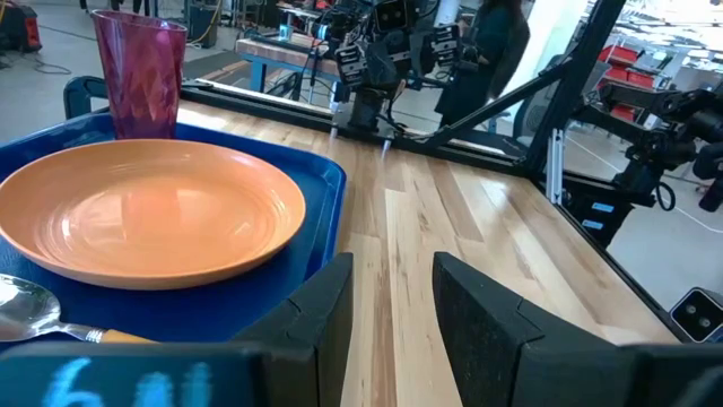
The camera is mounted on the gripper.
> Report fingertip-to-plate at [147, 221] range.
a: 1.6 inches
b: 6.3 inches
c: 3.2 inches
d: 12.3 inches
d
